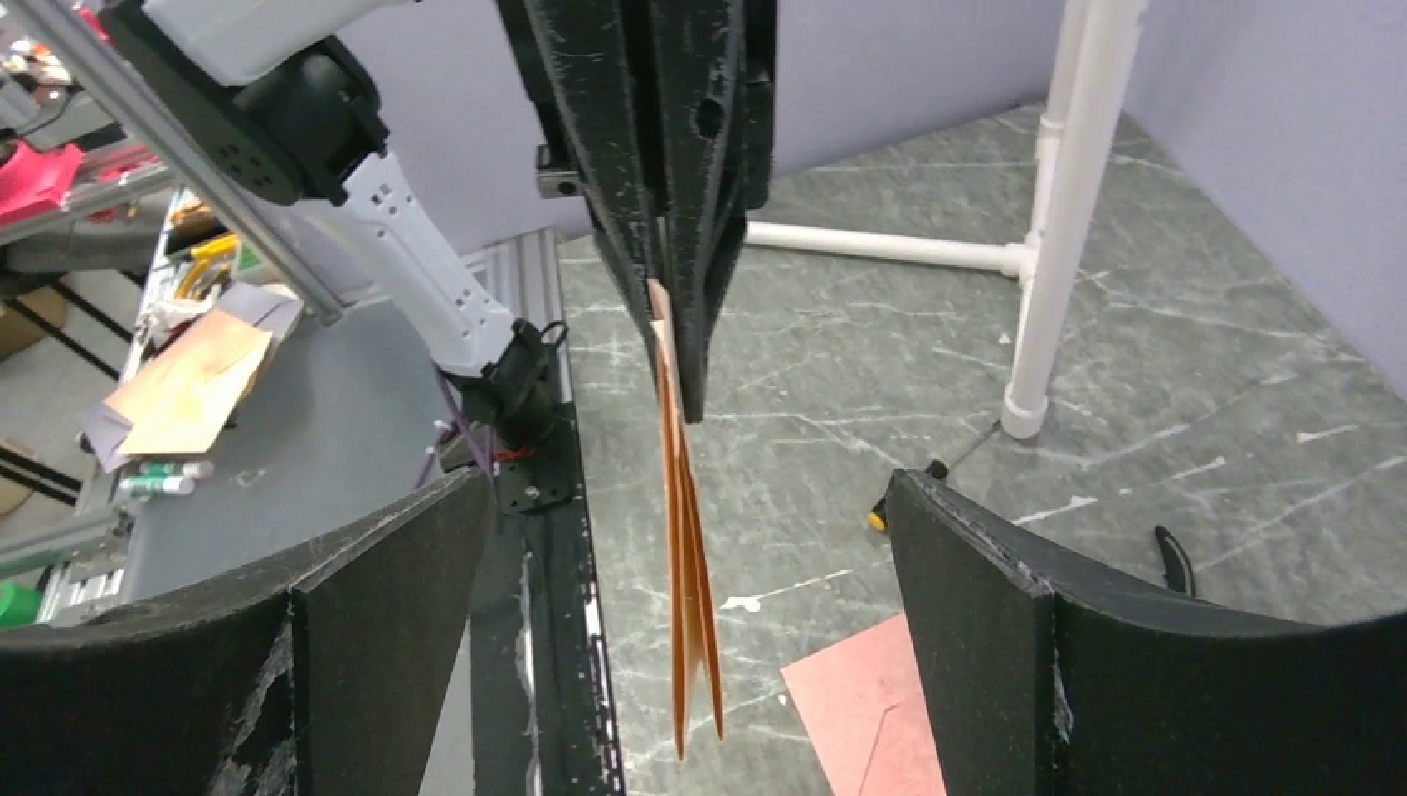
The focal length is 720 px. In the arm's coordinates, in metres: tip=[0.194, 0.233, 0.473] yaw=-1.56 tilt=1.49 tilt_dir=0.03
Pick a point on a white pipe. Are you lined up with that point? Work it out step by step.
White pipe: at (1100, 50)
Where the gripper would land if lowered vertically: (829, 781)
Error right in the picture ~ 0.178 m
Error up in the picture ~ 0.269 m
Picture right, in the arm's axes = (cos(yaw), sin(yaw)) = (cos(-1.56), sin(-1.56)) = (0.011, -1.000)
Picture up, in the arm's axes = (-sin(yaw), cos(yaw)) = (1.000, 0.011)
Move = error right * picture right + error up * picture up = 0.178 * (0.011, -1.000) + 0.269 * (1.000, 0.011) = (0.271, -0.175) m
Goal = tip + move = (0.194, 0.233) + (0.271, -0.175) = (0.465, 0.058) m
Distance to move = sqrt(0.271**2 + (-0.175)**2) = 0.323 m
Lined up (within 0.02 m)? 0.323 >= 0.02, so no
